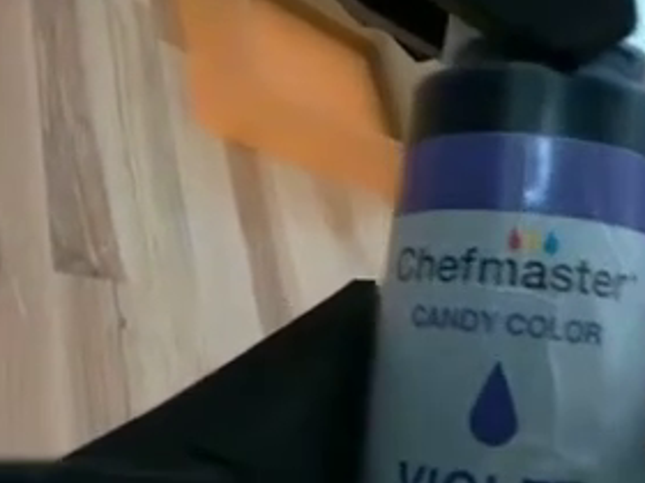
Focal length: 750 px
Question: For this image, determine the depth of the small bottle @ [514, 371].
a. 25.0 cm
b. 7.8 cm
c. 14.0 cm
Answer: b.

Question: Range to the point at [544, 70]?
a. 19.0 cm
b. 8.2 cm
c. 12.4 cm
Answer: b.

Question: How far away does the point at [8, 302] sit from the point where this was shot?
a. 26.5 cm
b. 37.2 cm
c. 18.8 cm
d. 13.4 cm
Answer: b.

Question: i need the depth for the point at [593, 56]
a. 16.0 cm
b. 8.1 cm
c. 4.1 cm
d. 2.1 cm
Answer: b.

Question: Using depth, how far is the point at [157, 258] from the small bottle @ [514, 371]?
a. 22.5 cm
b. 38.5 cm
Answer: b.

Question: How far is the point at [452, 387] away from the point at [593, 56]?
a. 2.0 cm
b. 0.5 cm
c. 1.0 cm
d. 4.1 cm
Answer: d.

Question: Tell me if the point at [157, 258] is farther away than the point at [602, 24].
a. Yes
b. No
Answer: a.

